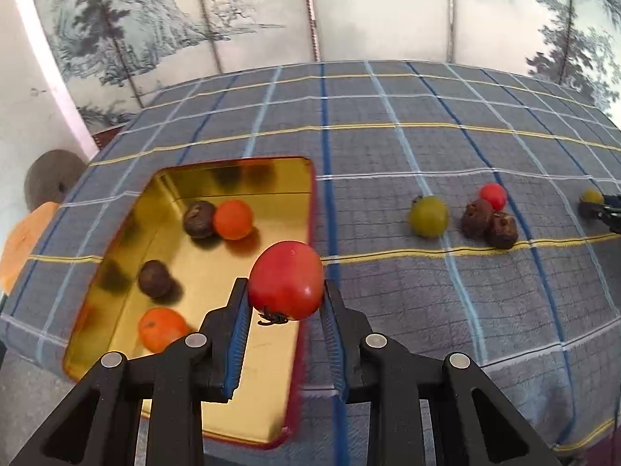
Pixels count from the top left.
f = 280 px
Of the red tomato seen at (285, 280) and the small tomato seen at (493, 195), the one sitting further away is the small tomato.
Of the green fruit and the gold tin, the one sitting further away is the gold tin.
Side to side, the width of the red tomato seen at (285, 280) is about 2.9 cm.
